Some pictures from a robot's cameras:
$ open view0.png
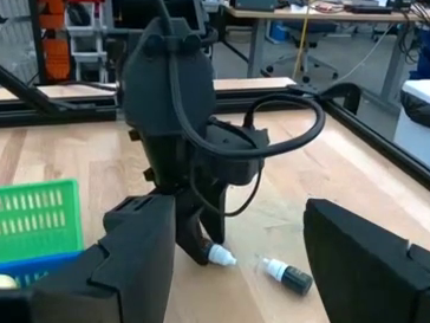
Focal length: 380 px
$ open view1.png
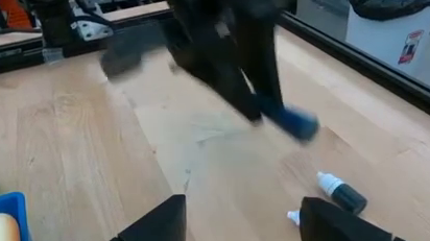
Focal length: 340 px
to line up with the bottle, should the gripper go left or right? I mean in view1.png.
right
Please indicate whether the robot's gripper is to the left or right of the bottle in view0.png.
left
